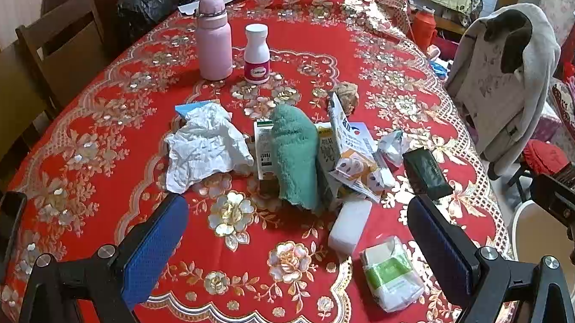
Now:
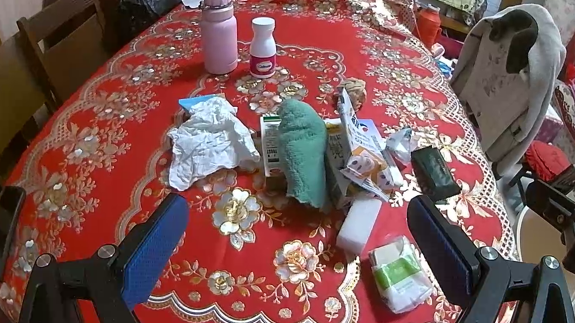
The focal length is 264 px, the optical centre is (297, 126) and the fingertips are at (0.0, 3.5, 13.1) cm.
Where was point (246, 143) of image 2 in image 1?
[240, 148]
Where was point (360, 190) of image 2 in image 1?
[351, 192]
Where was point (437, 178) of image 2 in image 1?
[429, 179]
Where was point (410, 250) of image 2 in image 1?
[402, 250]
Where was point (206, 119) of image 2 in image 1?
[201, 125]
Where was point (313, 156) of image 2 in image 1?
[304, 159]
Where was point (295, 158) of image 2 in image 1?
[287, 162]
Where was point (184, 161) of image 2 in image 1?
[180, 166]
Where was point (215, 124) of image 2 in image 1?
[210, 129]
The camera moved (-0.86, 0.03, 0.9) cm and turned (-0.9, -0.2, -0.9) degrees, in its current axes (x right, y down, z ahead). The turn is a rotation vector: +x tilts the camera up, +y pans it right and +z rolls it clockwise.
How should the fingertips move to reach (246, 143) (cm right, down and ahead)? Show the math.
In image 1: (240, 148)
Lens distortion: small
Without the rotation = (240, 148) rotated by (0.9, 0.2, 0.9) degrees = (241, 143)
Parallax in x = 241 - 246 = -5 px, too small to triangulate
Depth by eye ≈ 31.5 cm
Right of the camera = (x - centre x) × depth / focal length = (246 - 297) × 31.5 / 264 = -6.1 cm
Down from the camera = (y - centre y) × depth / focal length = (143 - 126) × 31.5 / 264 = 2.0 cm
From the fingertips = (right, down, depth) - fingertips = (-6.1, 2.0, 31.5) - (0.0, 3.5, 13.1) = (-6.1, -1.5, 18.4) cm
Between the fingers? no
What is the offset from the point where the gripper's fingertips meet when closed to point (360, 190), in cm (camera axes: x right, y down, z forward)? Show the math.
In image 1: (351, 192)
Lens distortion: small
Without the rotation = (351, 192) rotated by (0.9, 0.2, 0.9) degrees = (351, 188)
Parallax in x = 351 - 360 = -9 px, too small to triangulate
Depth by eye ≈ 27.9 cm
Right of the camera ≈ 7.0 cm
Down from the camera ≈ 7.1 cm
From the fingertips = (right, down, depth) - fingertips = (7.0, 7.1, 27.9) - (0.0, 3.5, 13.1) = (7.0, 3.6, 14.8) cm
Between the fingers? no
